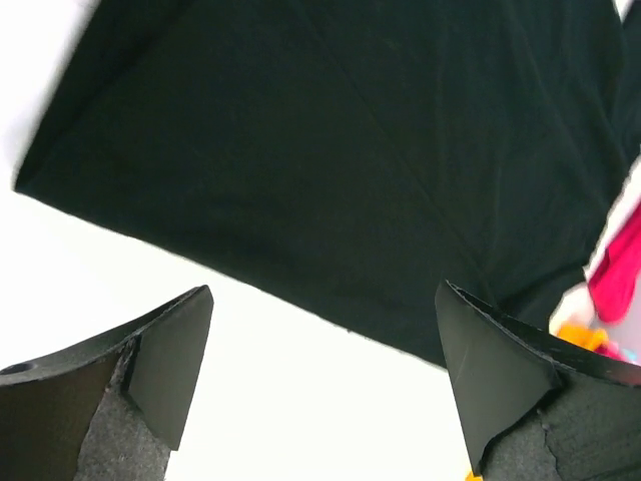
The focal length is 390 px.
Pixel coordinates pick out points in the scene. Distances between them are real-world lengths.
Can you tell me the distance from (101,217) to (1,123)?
0.171 ft

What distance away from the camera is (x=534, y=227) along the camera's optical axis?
47.0 cm

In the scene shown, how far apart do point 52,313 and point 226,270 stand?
0.089m

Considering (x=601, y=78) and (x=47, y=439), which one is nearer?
(x=47, y=439)

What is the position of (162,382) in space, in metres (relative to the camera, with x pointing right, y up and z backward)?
(-0.043, -0.037, -0.104)

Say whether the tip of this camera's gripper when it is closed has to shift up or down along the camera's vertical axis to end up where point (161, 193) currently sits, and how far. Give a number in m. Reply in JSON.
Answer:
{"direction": "up", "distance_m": 0.043}

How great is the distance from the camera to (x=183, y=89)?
185mm

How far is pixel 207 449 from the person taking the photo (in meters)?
0.287

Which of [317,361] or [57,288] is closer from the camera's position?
[57,288]

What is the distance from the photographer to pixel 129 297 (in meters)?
0.209

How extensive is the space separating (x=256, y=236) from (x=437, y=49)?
0.180 m

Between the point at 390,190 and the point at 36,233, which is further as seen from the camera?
the point at 390,190

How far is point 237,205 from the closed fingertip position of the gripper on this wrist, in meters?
0.099

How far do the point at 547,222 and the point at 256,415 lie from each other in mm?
409

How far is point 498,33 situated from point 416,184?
5.17 inches

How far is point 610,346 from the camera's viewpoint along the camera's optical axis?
26.69 inches

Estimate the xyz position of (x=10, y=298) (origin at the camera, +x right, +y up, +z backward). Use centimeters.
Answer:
(-14.3, -2.5, -17.6)

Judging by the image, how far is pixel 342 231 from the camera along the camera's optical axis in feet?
0.927

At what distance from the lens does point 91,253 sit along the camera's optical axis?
19.0 cm

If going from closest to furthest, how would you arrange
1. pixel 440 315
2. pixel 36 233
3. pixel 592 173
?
1. pixel 440 315
2. pixel 36 233
3. pixel 592 173

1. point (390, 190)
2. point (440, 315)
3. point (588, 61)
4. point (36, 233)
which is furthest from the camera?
point (588, 61)

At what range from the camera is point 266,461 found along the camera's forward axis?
335mm

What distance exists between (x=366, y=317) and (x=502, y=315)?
23.4 cm

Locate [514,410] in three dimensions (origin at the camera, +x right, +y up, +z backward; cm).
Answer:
(4.2, -3.7, -8.6)

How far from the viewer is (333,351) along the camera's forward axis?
0.331 meters

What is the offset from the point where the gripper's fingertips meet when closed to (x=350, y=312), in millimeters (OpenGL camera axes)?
(21, -39, -174)

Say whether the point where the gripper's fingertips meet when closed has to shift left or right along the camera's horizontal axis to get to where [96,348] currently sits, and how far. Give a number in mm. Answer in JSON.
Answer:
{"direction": "left", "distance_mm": 49}
